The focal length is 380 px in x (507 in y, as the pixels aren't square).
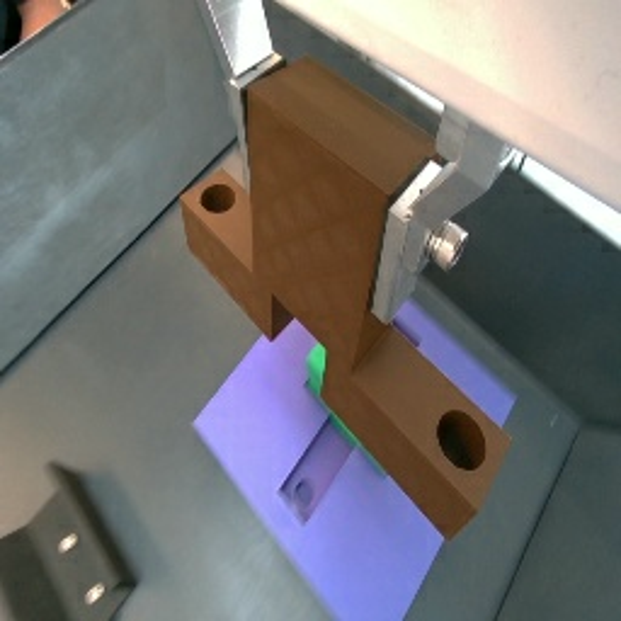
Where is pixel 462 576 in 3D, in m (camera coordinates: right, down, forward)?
(0.157, 0.198, 0.371)

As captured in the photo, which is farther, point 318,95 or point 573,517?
point 573,517

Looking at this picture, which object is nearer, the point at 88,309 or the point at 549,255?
the point at 549,255

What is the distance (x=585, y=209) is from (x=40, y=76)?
608mm

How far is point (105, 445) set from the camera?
1.405 ft

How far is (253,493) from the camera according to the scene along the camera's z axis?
13.90 inches

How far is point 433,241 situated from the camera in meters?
0.109

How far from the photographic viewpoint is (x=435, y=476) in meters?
0.142

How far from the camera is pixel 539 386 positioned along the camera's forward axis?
43.5 cm

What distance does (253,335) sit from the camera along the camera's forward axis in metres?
0.469

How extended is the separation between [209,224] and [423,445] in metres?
0.129

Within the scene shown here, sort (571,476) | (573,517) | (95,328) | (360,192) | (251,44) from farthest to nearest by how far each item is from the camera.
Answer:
1. (95,328)
2. (571,476)
3. (573,517)
4. (251,44)
5. (360,192)

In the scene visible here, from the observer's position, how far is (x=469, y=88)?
6.9 centimetres

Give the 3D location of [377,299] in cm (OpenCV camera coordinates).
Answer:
(2.4, -0.3, 12.6)

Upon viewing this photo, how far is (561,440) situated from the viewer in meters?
0.414

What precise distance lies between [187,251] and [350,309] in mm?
423

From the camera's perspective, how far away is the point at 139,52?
1.670ft

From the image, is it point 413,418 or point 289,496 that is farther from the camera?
point 289,496

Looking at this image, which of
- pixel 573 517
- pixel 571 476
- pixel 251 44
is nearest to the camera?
pixel 251 44

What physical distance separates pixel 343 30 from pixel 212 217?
130 mm

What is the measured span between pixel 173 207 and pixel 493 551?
0.507m

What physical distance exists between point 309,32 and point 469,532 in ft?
1.482

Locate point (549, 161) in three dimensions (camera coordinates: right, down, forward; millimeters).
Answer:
(43, -19, 65)
